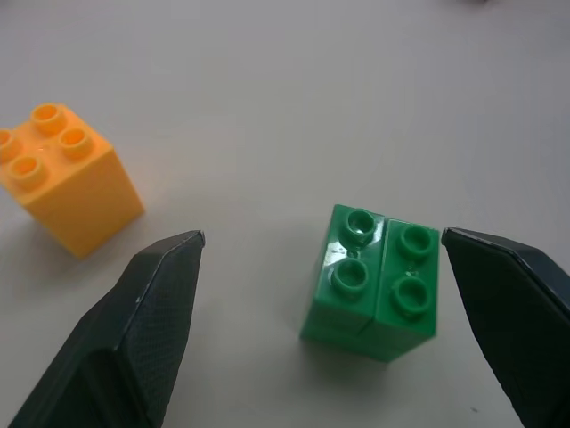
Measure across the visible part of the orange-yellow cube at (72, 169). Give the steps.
Real size ≈ 2.9 cm
Endpoints: (30, 212), (104, 138)
Size in the image = √((104 - 30)² + (212 - 138)²) = 105 px
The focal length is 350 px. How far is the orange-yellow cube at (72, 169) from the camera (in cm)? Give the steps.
Depth = focal length · real size / size in the image = 350 · 2.9 / 105 = 9.7 cm
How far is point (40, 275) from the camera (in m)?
0.12
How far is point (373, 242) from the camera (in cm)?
9.5
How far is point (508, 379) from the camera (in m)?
0.07
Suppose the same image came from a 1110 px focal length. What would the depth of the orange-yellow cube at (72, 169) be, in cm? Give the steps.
Depth = focal length · real size / size in the image = 1110 · 2.9 / 105 = 30.7 cm
